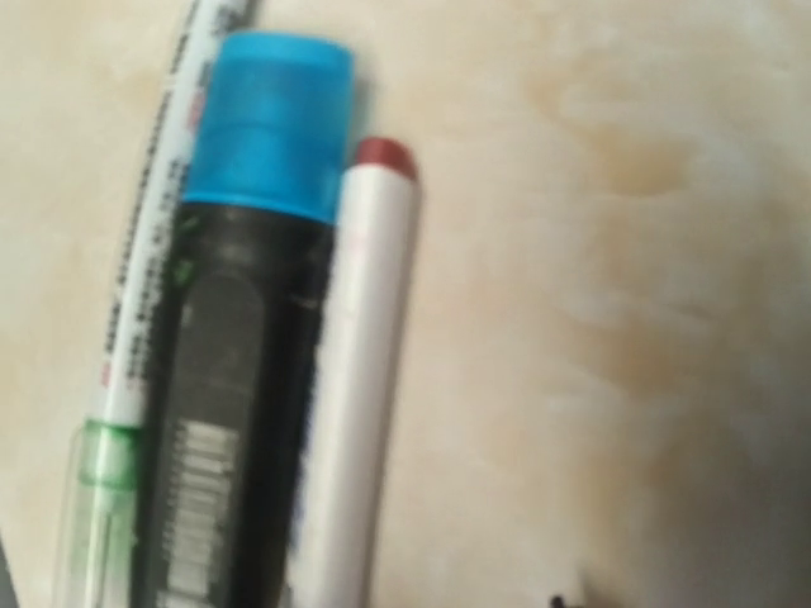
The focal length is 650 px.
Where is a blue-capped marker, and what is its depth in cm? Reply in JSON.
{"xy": [249, 265], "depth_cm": 10.1}
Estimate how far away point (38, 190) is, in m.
0.119
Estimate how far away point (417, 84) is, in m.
0.119
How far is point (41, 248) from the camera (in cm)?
11.7
